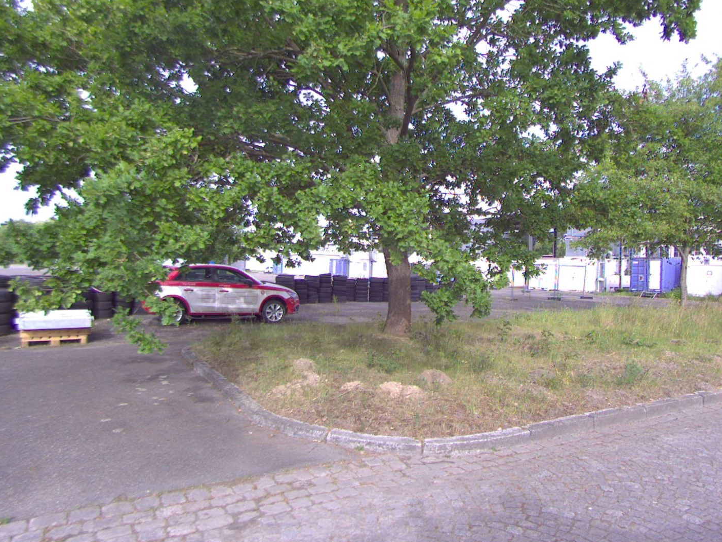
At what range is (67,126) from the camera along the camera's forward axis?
16.1ft

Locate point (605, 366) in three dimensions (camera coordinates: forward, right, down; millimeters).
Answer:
(7012, 3461, 1305)

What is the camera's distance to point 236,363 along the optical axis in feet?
22.6

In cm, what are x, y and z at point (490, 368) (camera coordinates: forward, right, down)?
(648, 168, 122)

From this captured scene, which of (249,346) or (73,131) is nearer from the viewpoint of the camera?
(73,131)

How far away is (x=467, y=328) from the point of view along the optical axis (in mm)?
10682

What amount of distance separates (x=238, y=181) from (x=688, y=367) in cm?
675

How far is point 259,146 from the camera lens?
233 inches

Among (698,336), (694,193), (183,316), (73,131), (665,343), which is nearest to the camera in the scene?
(73,131)

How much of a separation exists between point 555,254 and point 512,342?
40.3m

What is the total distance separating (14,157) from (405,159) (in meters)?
4.02

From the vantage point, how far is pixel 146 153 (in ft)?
14.0

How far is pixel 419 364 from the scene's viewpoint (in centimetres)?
653

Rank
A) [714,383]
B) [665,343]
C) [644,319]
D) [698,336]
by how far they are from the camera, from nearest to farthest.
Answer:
[714,383]
[665,343]
[698,336]
[644,319]

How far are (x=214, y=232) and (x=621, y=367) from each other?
6.91 metres

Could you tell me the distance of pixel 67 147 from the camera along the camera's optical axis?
5.10 m

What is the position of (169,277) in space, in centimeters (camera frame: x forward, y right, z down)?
(1230, -459, 16)

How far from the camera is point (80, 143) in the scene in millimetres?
4916

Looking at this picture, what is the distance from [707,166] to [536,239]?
429 inches

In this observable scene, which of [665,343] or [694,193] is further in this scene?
[694,193]

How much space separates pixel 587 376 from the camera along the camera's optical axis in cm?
626

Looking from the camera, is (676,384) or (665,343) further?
(665,343)

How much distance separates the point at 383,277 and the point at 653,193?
10782 mm
